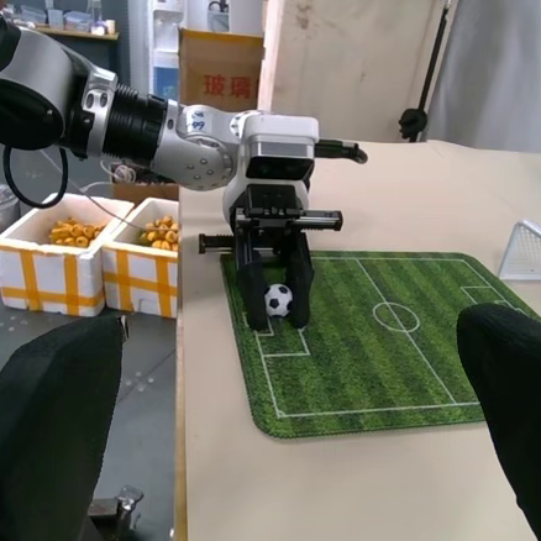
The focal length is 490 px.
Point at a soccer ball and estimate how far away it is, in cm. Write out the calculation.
Pixel: (277, 295)
Edge pixels: (278, 284), (278, 316)
Size in pixels = 316 - 284 = 32 px
Real size ≈ 2.1 cm
Distance = focal length · real size / size in pixels = 490 · 2.1 / 32 = 32.2 cm
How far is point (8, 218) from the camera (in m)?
1.480
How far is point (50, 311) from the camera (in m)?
1.376
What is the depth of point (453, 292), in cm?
38.6
